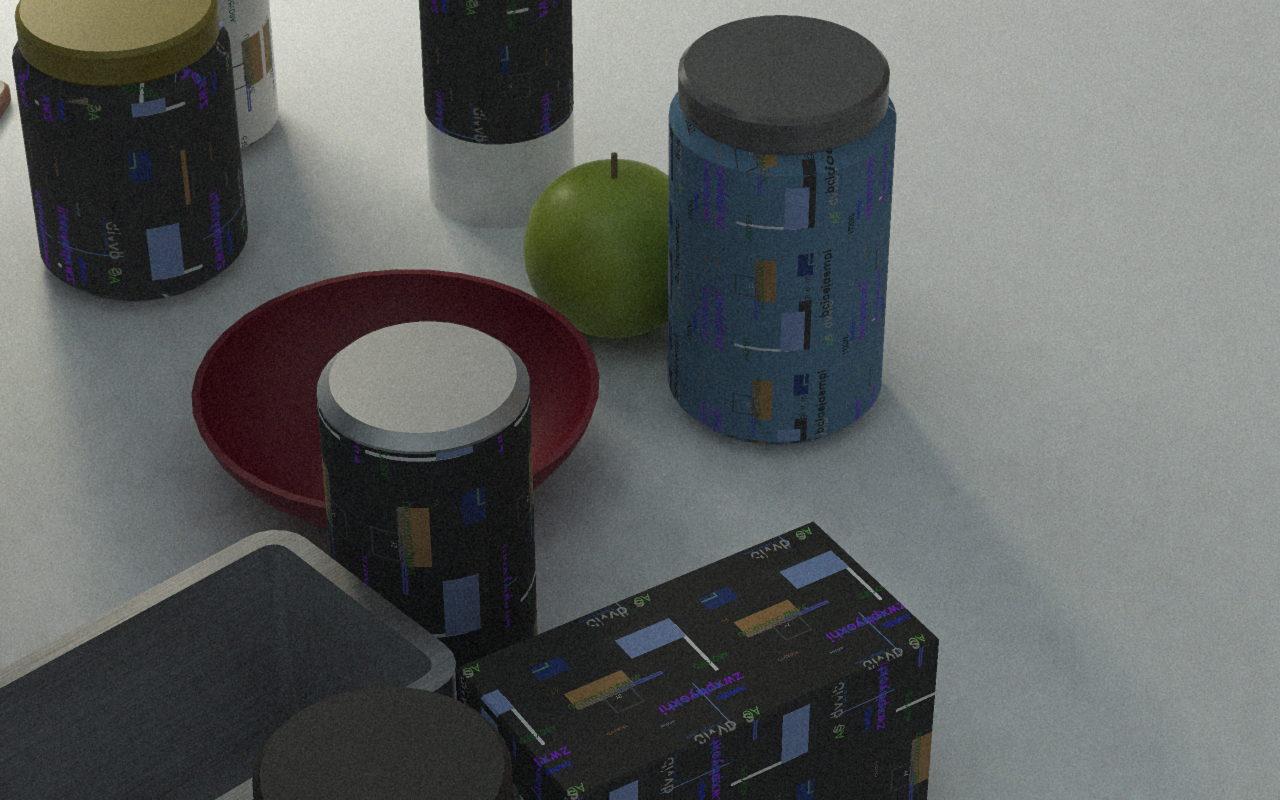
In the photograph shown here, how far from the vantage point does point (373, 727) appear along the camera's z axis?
30.85 inches

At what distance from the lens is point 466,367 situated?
942 mm

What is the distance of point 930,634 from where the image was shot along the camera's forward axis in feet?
2.96

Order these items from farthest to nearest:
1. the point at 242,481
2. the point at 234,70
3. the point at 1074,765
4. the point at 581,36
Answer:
the point at 581,36
the point at 234,70
the point at 242,481
the point at 1074,765

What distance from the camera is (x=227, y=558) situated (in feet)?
3.07

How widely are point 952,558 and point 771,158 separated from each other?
154mm

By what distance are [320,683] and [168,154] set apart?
0.27 meters

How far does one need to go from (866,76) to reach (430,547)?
23.8cm

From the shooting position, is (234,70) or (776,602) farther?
(234,70)

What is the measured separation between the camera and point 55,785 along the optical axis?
92.4 cm

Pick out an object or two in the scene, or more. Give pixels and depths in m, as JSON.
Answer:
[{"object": "jar", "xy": [779, 228], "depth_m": 1.045}]

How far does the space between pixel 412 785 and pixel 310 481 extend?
0.33 m

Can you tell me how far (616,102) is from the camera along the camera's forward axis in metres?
1.30

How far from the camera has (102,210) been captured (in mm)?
1151

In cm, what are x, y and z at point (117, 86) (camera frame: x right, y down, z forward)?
(-19.3, -11.6, 112.4)

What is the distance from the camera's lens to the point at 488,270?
119.9 centimetres

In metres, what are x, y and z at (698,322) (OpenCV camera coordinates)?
(0.021, -0.028, 1.085)
